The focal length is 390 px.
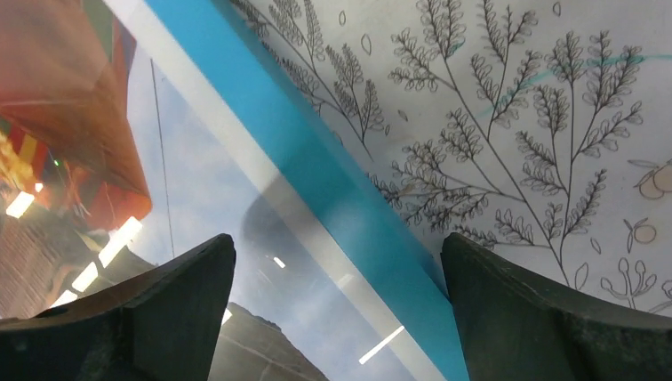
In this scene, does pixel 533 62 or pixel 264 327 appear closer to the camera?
pixel 533 62

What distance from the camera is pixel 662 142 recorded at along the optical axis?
0.126m

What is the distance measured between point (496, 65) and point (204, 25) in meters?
0.106

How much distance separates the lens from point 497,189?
142 millimetres

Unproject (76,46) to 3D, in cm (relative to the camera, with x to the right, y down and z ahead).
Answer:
(-11.1, -6.2, 16.5)

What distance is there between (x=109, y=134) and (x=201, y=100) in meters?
0.049

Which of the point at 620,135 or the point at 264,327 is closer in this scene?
the point at 620,135

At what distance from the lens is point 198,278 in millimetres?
113

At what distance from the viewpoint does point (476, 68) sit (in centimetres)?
13.5

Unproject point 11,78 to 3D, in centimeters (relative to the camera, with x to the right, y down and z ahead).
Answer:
(-14.7, -5.1, 17.5)

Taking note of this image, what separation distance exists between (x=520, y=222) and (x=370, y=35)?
8.9cm

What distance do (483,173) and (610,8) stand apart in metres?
0.065

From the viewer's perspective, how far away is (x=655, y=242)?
0.133m

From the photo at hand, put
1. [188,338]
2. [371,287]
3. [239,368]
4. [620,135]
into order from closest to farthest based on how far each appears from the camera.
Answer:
[188,338]
[620,135]
[371,287]
[239,368]

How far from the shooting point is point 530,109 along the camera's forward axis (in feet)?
0.439

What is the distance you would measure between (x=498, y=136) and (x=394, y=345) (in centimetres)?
9.6

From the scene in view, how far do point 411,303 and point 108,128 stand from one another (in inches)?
5.92

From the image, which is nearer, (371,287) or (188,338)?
(188,338)

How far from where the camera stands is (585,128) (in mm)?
131

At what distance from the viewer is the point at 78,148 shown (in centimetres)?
17.6

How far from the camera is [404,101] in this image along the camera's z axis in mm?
144

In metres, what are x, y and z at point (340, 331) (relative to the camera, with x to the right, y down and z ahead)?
(0.002, 0.062, 0.169)

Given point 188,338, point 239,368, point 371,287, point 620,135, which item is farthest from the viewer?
point 239,368
